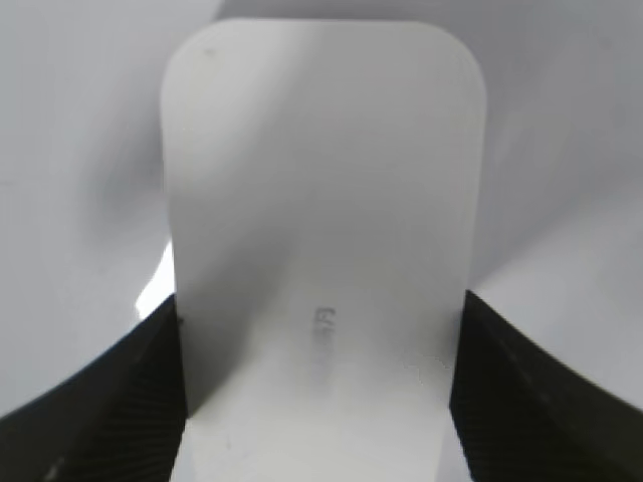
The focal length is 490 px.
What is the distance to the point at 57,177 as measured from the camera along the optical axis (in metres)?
0.140

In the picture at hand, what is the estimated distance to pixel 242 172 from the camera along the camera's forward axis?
0.097 meters

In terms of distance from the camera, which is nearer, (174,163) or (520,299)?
(174,163)

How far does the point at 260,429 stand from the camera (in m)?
0.117

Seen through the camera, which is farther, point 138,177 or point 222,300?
point 138,177

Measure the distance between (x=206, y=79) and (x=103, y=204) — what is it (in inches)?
2.77

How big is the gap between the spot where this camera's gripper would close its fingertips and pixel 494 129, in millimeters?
73

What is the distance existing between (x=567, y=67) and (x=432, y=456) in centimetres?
10.7

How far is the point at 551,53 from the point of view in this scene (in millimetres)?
131

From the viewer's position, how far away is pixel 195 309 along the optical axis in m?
0.106

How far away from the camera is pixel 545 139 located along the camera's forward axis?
0.140m

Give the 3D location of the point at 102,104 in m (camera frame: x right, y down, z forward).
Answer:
(-0.059, -0.032, 0.133)

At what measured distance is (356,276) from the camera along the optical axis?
0.345ft

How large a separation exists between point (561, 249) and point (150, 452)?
12.7 centimetres

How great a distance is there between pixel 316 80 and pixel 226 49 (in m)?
0.017

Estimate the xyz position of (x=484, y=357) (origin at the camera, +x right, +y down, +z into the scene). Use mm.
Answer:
(30, 25, 93)

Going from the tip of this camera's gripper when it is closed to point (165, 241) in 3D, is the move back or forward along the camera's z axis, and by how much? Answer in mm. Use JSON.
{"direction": "forward", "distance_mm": 28}

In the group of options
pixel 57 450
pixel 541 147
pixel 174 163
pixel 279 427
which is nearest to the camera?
pixel 57 450

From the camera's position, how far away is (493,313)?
0.103 m

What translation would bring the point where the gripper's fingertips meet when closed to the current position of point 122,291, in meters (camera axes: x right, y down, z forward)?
(-0.062, -0.004, 0.033)

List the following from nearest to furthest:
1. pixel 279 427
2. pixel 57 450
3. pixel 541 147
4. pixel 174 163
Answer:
pixel 57 450, pixel 174 163, pixel 279 427, pixel 541 147

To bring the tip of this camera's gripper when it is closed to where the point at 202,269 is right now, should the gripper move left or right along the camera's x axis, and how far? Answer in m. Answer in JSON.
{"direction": "left", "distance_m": 0.024}

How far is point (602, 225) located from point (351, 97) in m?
0.100

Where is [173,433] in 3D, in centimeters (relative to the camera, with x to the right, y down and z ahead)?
(-3.0, 4.2, 10.0)

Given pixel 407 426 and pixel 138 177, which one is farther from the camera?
pixel 138 177

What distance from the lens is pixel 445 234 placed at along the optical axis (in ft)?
0.340
